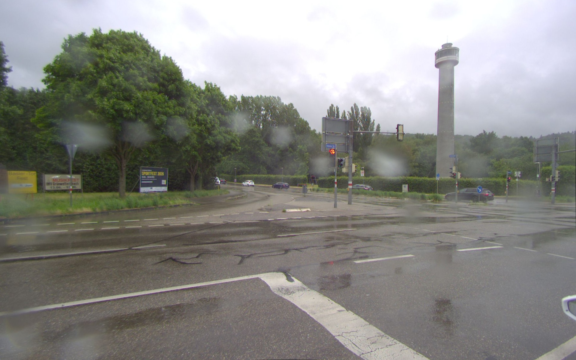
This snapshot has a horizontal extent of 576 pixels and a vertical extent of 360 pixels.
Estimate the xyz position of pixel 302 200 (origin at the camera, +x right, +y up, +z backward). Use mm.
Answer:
(900, -1291, -21343)

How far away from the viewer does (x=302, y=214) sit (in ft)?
44.5

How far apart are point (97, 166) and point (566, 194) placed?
5861cm

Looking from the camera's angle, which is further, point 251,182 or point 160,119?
point 251,182

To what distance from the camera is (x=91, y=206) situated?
13.9m

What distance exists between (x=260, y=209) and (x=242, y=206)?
2.27 meters

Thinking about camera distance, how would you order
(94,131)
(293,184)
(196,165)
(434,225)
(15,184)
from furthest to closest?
(293,184) → (196,165) → (94,131) → (15,184) → (434,225)

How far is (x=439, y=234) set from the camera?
8.46 metres

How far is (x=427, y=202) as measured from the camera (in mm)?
29964

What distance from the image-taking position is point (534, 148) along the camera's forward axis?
110 ft

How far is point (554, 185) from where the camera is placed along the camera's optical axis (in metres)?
39.2

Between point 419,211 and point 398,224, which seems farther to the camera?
point 419,211

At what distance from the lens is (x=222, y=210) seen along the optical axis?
14295 mm

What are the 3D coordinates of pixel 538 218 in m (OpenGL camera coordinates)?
(11.06, -1.54, -13.13)

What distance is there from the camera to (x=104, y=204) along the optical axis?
14.4 m

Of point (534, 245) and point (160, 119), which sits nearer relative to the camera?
point (534, 245)

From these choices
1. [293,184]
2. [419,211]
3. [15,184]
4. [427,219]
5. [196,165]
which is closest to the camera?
[427,219]

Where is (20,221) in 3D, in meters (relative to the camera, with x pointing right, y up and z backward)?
(-10.48, -1.47, -11.49)

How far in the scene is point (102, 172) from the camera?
37565mm

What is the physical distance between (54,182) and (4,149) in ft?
71.4

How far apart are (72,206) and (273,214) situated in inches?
355

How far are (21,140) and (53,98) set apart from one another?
24193 millimetres

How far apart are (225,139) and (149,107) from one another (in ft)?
34.8
